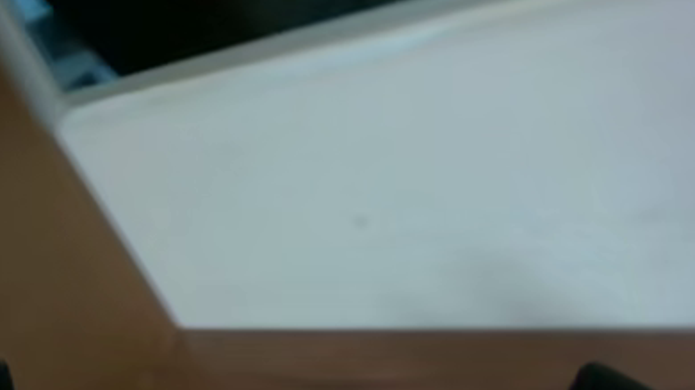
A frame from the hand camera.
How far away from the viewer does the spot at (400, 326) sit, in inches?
28.5 in.
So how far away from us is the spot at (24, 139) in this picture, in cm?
63.7 cm.
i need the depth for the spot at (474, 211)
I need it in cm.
59.8 cm.
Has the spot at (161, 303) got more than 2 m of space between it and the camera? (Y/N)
N.
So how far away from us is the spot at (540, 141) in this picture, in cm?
53.7 cm.
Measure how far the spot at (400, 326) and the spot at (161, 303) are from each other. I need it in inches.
14.0 in.
